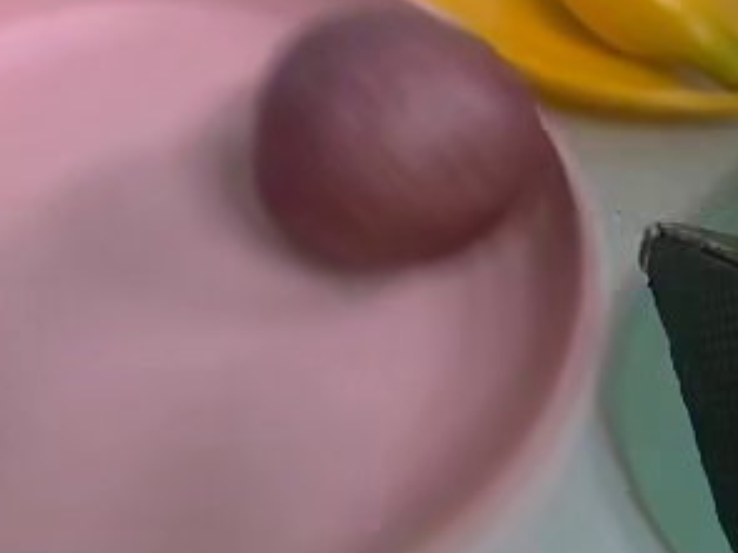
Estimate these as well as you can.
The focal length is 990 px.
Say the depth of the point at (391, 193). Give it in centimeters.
20.4 centimeters

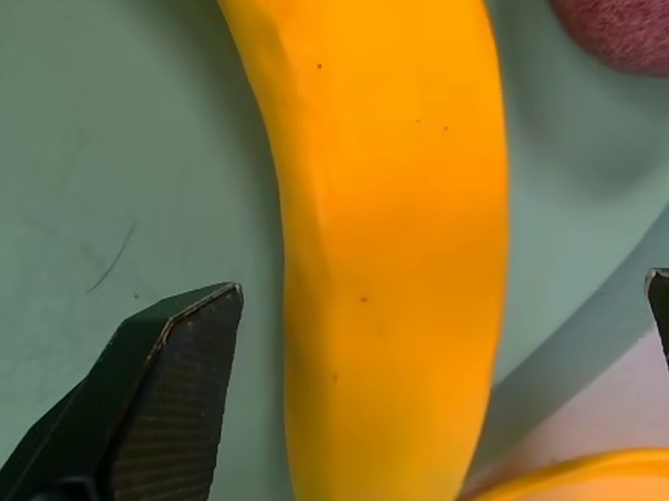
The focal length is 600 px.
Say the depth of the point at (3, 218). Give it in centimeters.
9.9 centimeters

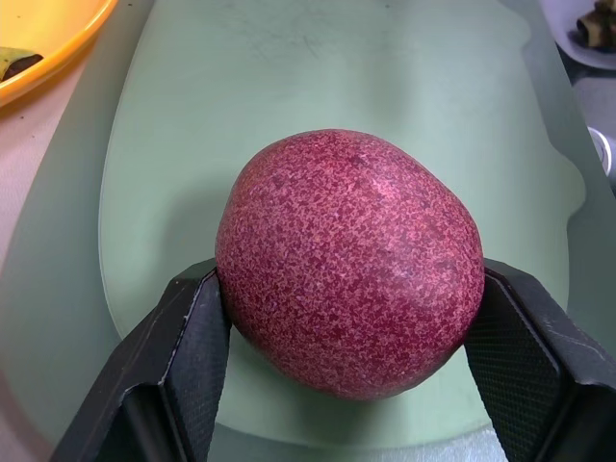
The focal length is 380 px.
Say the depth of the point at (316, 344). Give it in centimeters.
7.1 centimeters

